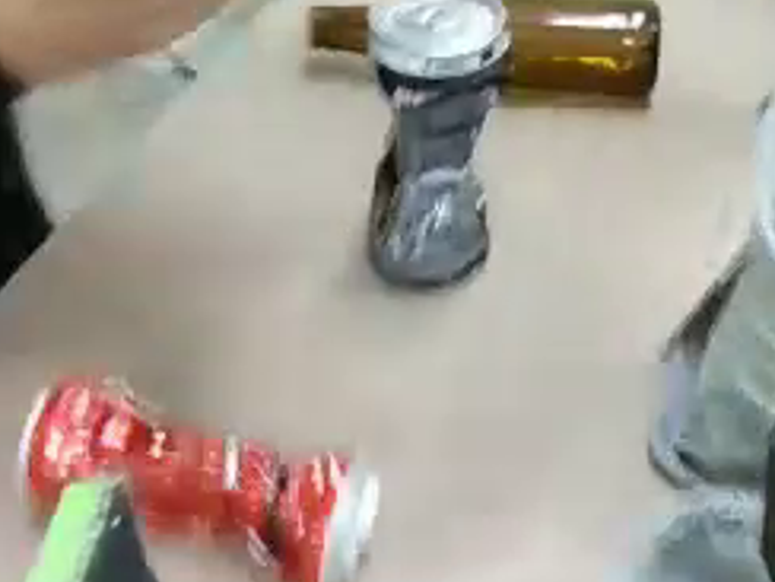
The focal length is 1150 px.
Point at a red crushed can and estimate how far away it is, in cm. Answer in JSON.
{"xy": [296, 510], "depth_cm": 36.9}
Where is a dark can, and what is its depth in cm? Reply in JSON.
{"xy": [439, 33], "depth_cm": 44.1}
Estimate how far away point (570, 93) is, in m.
0.624
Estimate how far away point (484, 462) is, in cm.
43.6
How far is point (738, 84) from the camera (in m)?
0.632
